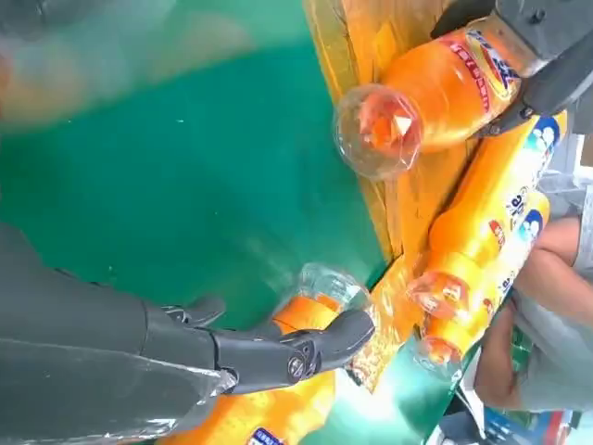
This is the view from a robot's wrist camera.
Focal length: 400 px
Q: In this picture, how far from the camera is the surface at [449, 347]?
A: about 48.0 cm
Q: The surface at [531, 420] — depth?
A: about 201.4 cm
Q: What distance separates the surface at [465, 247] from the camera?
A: about 42.3 cm
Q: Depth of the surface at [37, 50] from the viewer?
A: about 15.6 cm
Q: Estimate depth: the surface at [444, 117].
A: about 29.7 cm
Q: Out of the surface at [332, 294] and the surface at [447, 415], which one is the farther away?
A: the surface at [447, 415]
